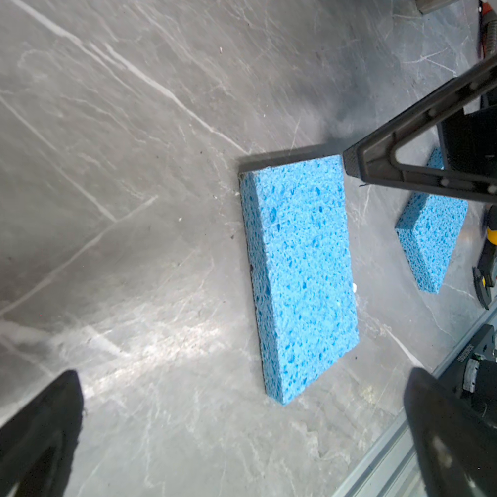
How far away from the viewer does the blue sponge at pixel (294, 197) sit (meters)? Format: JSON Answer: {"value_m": 0.187}
